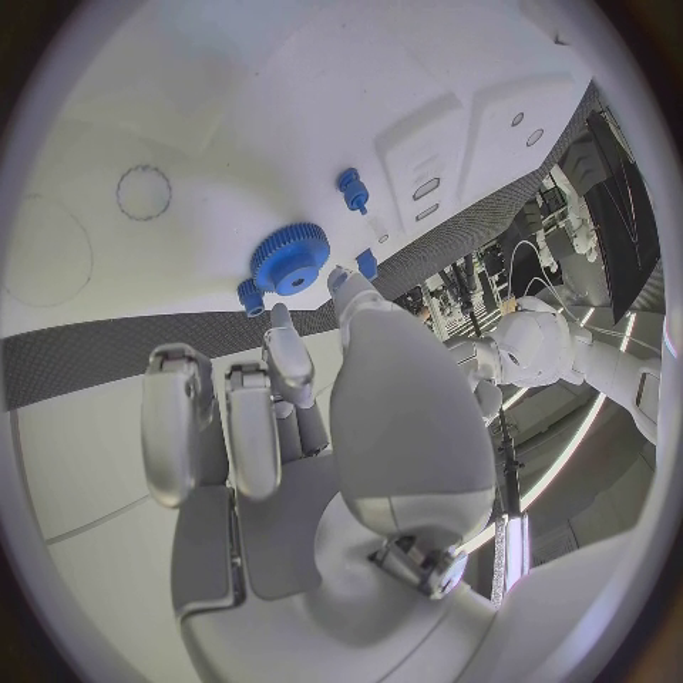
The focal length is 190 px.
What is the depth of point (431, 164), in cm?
10.4
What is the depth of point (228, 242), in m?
0.101
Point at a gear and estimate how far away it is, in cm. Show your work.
Location: (292, 261)
Opposite edges: (255, 281), (326, 238)
Size in the image = √((326 - 255)² + (281 - 238)²) = 83 px
True size ≈ 5.7 cm
Distance = focal length · true size / size in the image = 190 · 5.7 / 83 = 13.0 cm
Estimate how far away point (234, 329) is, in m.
0.232
